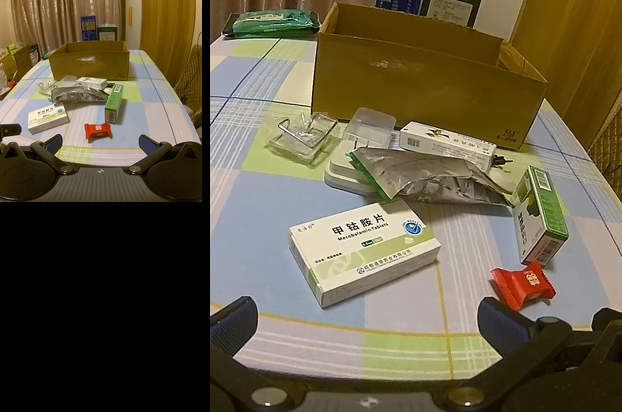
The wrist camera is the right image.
Question: Judging by depth only, is the green carton at <539, 214> nearer to the viewer than the long white box at <445, 141>? Write 1 for yes and 0 for no.
Answer: 1

Question: What's the camera's distance to the white tablet box at <364, 257>?
Answer: Roughly 10.7 in.

Question: which one closer to camera, the dark green pack at <271, 22> or the crumpled silver foil bag at <430, 178>?
Answer: I'd say the crumpled silver foil bag.

Question: Is the open cardboard box at <427, 84> located more distant from the camera compared to pixel <417, 343>? Write 1 for yes and 0 for no.
Answer: 1

Question: Which is more close to camera, the red snack packet at <524, 284> or pixel <443, 28>?
Answer: Looks like the red snack packet at <524, 284>.

Question: From the camera's point of view, which is nearer: pixel <269, 358> or pixel <470, 71>?
Answer: Pixel <269, 358>, it seems.

